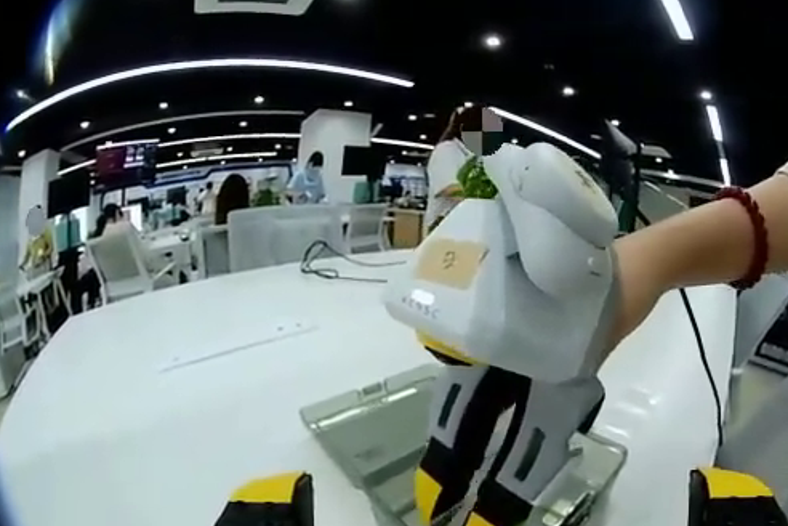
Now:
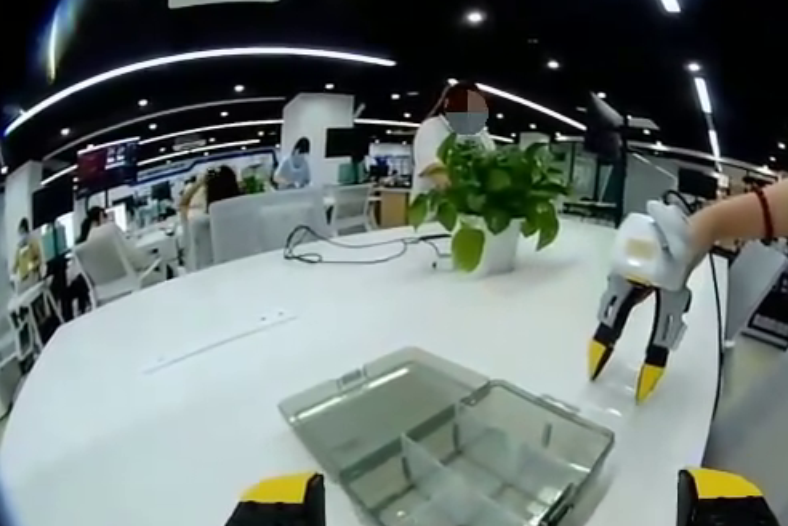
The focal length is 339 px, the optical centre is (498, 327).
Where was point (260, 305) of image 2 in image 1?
[277, 315]
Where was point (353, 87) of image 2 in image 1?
[371, 106]
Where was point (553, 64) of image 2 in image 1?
[568, 91]
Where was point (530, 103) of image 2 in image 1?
[545, 129]
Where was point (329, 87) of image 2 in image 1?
[347, 104]
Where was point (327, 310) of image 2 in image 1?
[345, 324]
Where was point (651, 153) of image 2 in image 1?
[662, 181]
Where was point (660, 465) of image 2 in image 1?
[670, 483]
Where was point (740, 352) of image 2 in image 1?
[747, 379]
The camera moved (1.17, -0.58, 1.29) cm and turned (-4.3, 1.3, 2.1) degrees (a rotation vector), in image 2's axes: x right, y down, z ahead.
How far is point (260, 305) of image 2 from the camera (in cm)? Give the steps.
Match in image 1: (277, 315)
Lens distortion: too large to triangulate
Depth by eye ≈ 50.5 cm
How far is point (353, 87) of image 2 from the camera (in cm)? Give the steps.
Match in image 1: (371, 106)
Lens distortion: too large to triangulate
Depth by eye ≈ 406.4 cm
